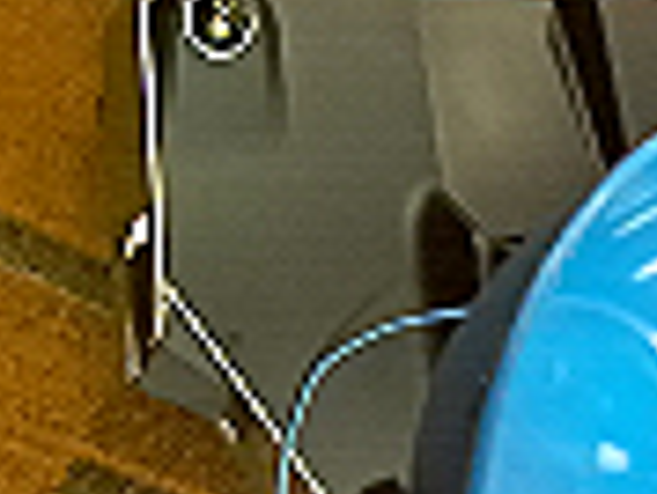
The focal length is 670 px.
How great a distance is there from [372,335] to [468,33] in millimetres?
308

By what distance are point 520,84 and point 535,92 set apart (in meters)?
0.015

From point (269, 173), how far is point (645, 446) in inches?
13.18

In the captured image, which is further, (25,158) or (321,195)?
(25,158)

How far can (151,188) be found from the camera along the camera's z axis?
44.0 centimetres

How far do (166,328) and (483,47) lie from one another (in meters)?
0.378

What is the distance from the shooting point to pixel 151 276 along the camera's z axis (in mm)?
430

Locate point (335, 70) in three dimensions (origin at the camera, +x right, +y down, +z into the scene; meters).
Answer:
(0.005, -0.134, 0.500)

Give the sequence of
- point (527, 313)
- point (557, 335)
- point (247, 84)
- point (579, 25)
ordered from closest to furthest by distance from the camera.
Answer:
point (527, 313) < point (557, 335) < point (247, 84) < point (579, 25)

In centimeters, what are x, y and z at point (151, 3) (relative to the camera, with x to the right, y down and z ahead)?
(-12.4, -17.1, 45.5)

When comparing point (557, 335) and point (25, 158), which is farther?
point (25, 158)

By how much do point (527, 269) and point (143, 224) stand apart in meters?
0.344

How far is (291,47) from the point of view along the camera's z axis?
0.490 meters

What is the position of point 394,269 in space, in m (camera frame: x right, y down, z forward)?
(0.046, 0.015, 0.479)

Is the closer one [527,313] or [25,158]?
[527,313]

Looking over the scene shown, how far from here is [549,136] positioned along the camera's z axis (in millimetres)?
597

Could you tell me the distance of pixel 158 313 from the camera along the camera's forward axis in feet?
1.387

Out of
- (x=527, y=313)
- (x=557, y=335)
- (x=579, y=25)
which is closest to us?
(x=527, y=313)

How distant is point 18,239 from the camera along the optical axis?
0.680 m

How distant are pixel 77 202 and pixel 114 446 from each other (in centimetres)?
26.4

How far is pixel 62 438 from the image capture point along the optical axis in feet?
2.277

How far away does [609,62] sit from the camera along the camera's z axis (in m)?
0.609

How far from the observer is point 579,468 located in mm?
167
